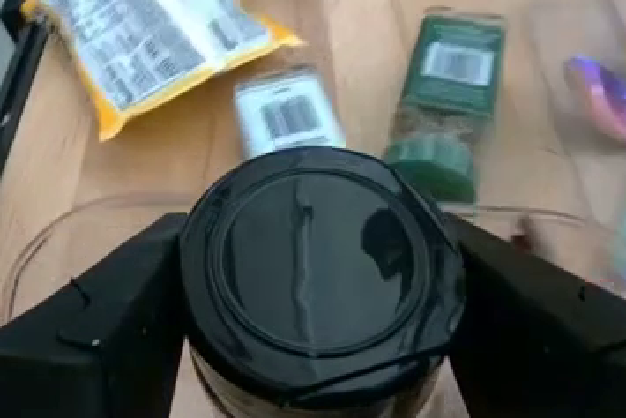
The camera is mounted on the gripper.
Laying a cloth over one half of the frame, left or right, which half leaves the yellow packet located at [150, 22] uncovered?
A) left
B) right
B
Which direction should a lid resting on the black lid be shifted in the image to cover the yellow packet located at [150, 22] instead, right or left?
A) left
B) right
A
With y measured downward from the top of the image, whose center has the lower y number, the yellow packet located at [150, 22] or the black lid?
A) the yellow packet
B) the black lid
A
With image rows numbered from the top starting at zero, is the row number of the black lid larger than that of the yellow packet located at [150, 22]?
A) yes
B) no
A
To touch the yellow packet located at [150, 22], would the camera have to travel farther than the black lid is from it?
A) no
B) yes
B
